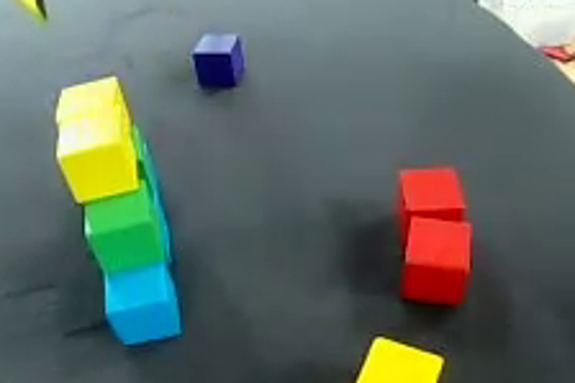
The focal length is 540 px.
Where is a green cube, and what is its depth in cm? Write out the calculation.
Location: (124, 227)
Edges: (88, 242), (161, 218)
Size in the image = sqrt((161 - 88)^2 + (242 - 218)^2) = 77 px
True size ≈ 3.5 cm
Distance from the camera = focal length * true size / size in the image = 540 * 3.5 / 77 = 24.5 cm
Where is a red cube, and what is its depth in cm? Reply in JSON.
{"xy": [437, 245], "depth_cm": 23.9}
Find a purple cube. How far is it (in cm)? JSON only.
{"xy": [216, 55], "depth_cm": 39.6}
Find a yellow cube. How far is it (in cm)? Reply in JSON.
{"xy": [399, 376], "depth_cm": 19.7}
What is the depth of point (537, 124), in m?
0.33
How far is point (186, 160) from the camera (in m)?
0.36
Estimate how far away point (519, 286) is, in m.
0.25
